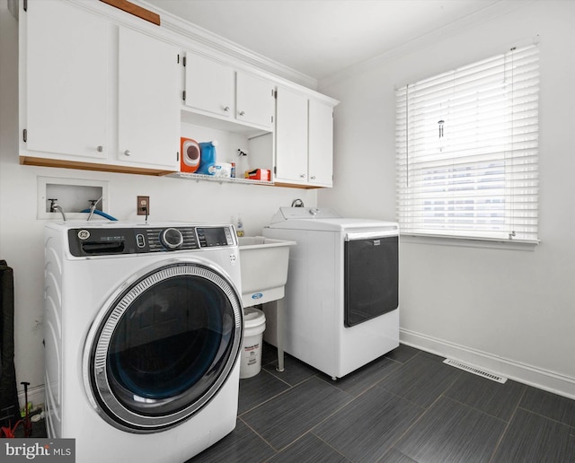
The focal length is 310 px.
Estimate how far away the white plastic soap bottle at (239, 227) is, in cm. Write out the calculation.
Opposite edges: (239, 215), (241, 237)
Physical size ≈ 18.6 cm
Apparent size = √((241 − 239)² + (237 − 215)²) = 22 px
Depth = focal length × physical size ÷ apparent size = 310 × 18.6 ÷ 22 = 262.1 cm
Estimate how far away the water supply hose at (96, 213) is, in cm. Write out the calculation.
Opposite edges: (82, 210), (118, 220)
Physical size ≈ 22.1 cm
Apparent size = √((118 − 82)² + (220 − 210)²) = 37 px
Depth = focal length × physical size ÷ apparent size = 310 × 22.1 ÷ 37 = 185.2 cm
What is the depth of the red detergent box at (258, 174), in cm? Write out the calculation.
Opposite edges: (245, 173), (271, 175)
Physical size ≈ 20.8 cm
Apparent size = √((271 − 245)² + (175 − 173)²) = 26 px
Depth = focal length × physical size ÷ apparent size = 310 × 20.8 ÷ 26 = 248.0 cm
